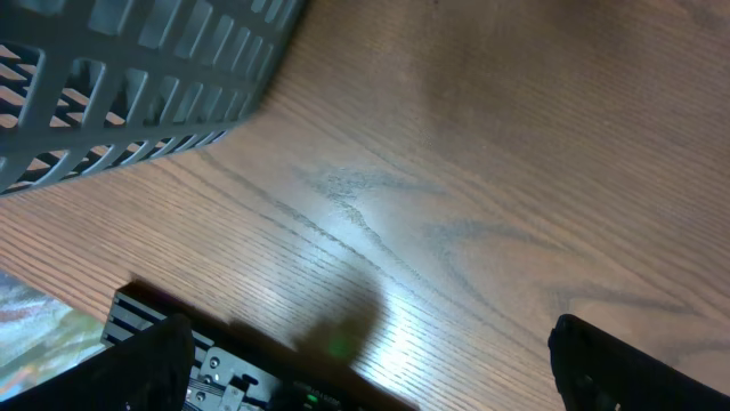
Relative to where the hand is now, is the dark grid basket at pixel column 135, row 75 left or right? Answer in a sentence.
It's left for the dark grid basket.

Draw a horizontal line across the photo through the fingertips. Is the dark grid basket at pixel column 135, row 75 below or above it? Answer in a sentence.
The dark grid basket at pixel column 135, row 75 appears above the fingertips in the photo.

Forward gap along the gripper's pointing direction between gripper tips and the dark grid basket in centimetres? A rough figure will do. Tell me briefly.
Something like 9 centimetres.

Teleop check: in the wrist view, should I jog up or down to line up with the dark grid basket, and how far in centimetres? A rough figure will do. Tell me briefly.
5 centimetres up in the wrist view.

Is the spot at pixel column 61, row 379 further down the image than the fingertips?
Yes.

